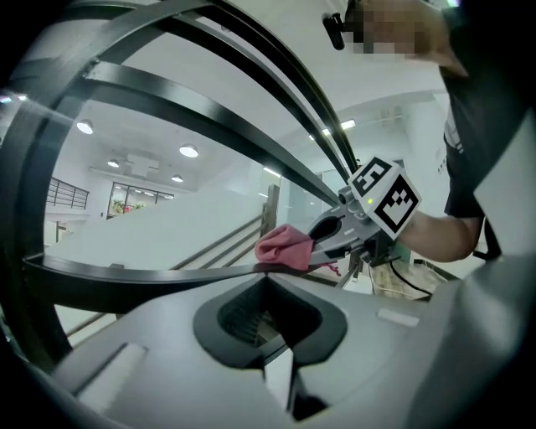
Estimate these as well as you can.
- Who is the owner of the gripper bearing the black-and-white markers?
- The photo does not show who owns the gripper.
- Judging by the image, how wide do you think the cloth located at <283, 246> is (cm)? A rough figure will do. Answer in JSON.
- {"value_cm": 6}
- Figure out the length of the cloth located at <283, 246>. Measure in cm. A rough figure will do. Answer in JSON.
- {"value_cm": 8}
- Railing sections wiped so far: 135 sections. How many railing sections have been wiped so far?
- 135 sections.
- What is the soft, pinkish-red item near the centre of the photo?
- A piece of cloth.
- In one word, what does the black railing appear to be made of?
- Metal.
